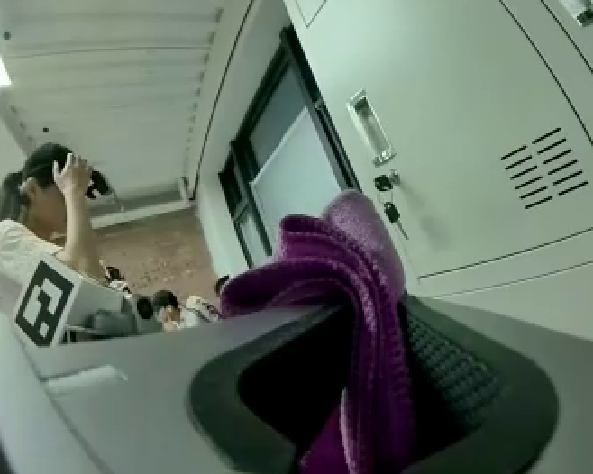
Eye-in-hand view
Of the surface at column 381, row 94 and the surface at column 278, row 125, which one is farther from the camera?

Of the surface at column 278, row 125 and the surface at column 381, row 94, the one farther from the camera is the surface at column 278, row 125.

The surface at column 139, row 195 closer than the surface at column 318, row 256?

No

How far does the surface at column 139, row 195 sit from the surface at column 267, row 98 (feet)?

A straight line from the surface at column 267, row 98 to the surface at column 139, row 195 would be 9.6 feet long.

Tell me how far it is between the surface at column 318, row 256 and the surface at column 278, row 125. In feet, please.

The distance separating the surface at column 318, row 256 and the surface at column 278, row 125 is roughly 7.9 feet.

